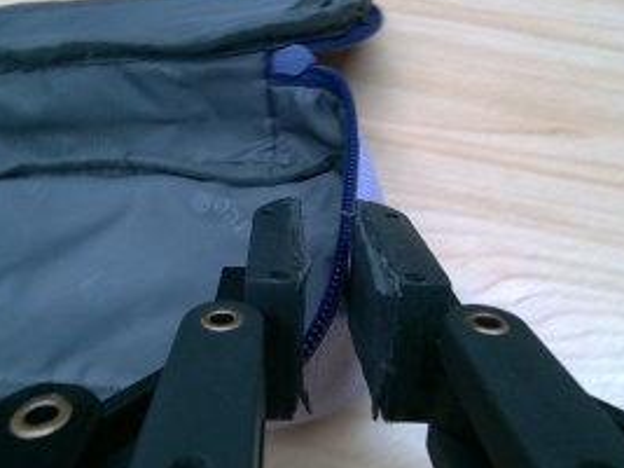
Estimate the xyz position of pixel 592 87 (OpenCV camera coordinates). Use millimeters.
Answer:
(110, -58, 204)

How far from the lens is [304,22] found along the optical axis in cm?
17.7

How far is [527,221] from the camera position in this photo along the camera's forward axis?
17.0cm

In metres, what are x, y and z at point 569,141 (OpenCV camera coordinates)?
(0.093, -0.034, 0.189)

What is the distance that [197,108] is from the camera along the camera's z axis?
0.584 ft

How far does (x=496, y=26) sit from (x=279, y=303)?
0.20 m

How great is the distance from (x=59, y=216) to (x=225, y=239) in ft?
0.20

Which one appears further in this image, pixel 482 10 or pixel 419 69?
pixel 482 10

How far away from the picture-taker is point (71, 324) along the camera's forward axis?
140 millimetres

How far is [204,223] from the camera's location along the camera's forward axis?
163 mm

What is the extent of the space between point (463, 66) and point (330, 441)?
161 mm

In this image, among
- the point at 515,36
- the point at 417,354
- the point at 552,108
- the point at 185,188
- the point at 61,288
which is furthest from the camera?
the point at 515,36

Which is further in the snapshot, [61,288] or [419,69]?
[419,69]

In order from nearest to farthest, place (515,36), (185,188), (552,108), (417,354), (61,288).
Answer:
(417,354) → (61,288) → (185,188) → (552,108) → (515,36)

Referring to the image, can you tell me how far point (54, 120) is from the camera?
181 mm

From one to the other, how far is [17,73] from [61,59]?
19 mm

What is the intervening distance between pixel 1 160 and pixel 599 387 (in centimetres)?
20.8

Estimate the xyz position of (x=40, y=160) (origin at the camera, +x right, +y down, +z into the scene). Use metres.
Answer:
(-0.100, -0.027, 0.181)

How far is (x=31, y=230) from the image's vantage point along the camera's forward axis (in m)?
0.17

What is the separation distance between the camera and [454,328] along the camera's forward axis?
72mm

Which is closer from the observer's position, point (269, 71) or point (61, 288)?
point (61, 288)

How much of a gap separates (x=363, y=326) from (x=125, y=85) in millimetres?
135

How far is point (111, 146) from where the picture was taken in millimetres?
181
